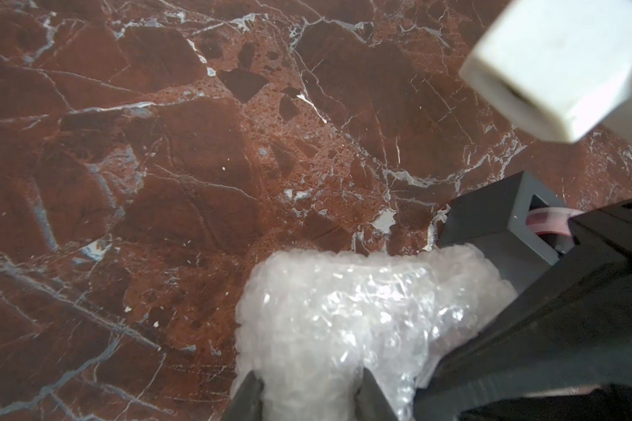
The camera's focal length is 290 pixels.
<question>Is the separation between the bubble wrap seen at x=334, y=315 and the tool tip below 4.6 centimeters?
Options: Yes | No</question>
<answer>Yes</answer>
